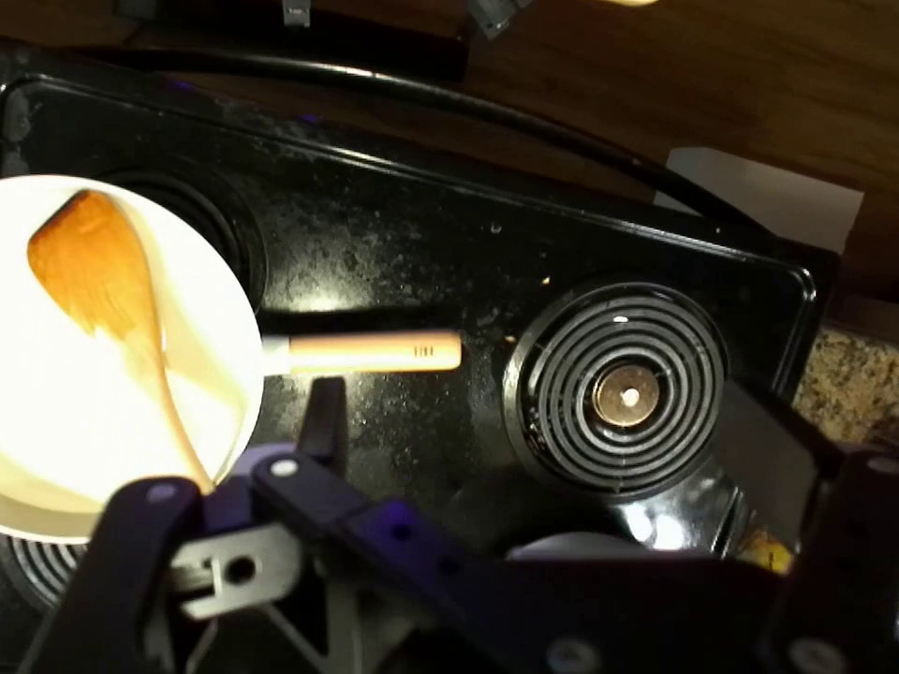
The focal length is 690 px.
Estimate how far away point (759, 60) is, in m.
1.570
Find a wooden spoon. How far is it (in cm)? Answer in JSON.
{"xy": [86, 254], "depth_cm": 53.3}
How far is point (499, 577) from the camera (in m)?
0.083
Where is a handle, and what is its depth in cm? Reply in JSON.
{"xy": [415, 349], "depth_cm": 56.2}
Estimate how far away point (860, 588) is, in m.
0.082
